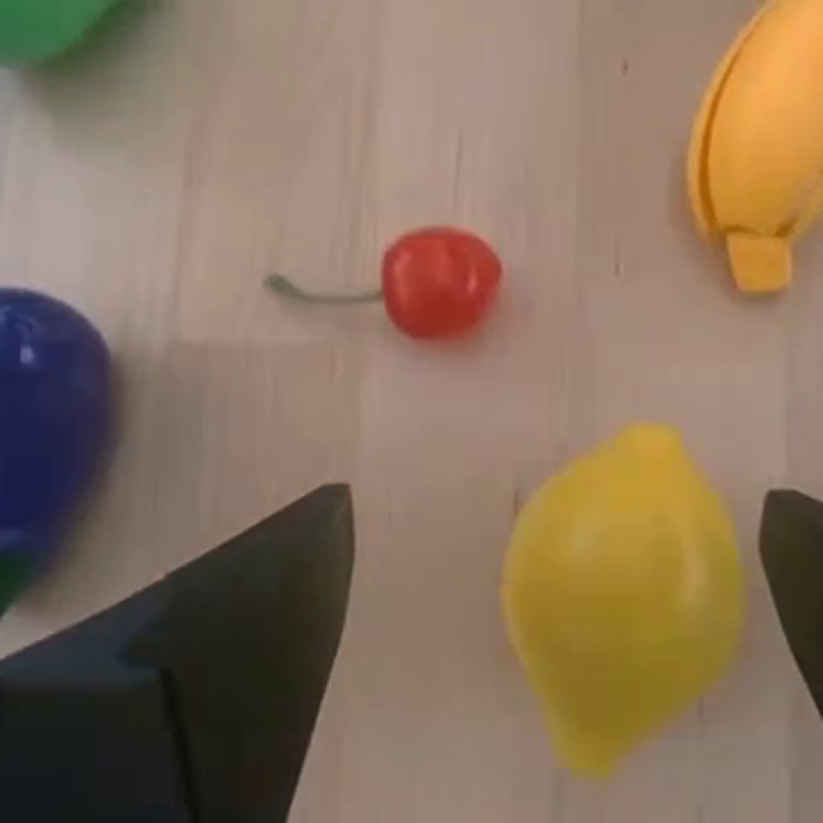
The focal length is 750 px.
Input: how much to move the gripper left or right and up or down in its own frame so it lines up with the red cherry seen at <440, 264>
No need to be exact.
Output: left by 2 cm, up by 3 cm
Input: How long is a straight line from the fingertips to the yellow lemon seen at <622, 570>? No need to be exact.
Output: 2 cm
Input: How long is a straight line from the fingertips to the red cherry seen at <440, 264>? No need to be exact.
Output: 7 cm
